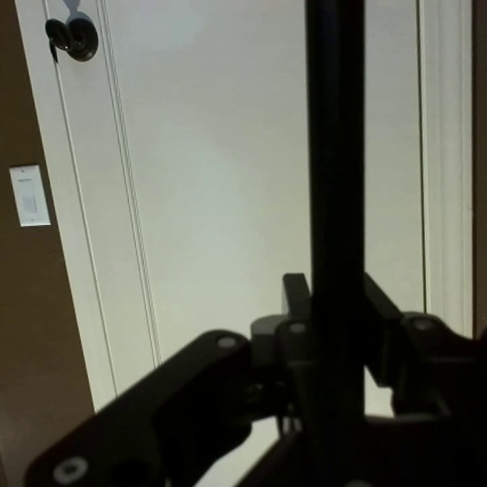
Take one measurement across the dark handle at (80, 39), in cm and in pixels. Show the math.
Physical span ≈ 7.9 cm
Endpoints: (49, 41), (98, 38)
Apparent span = √((98 - 49)² + (41 - 38)²) = 49 px
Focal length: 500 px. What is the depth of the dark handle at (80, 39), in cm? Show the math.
Depth = focal length × physical span / apparent span = 500 × 7.9 / 49 = 80.6 cm
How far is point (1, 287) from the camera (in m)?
1.054
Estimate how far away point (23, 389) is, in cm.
110.7
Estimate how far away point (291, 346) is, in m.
0.118
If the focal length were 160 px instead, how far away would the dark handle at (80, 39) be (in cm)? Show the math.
Depth = focal length × physical span / apparent span = 160 × 7.9 / 49 = 25.8 cm
